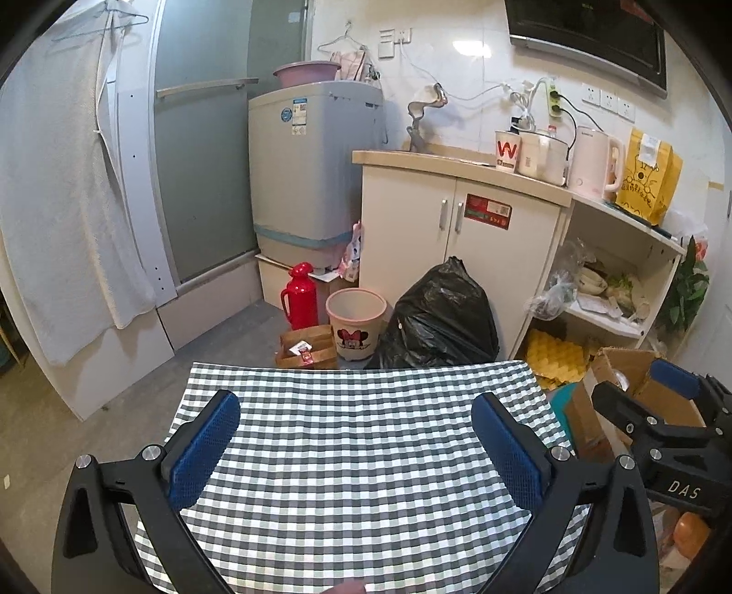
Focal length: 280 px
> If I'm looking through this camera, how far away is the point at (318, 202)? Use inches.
39.3
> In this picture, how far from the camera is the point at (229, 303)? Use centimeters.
135.0
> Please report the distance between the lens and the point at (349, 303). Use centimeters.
117.3
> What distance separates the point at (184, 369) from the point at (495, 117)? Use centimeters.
174.0
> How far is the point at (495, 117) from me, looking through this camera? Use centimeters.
86.6
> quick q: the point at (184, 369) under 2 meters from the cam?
Yep
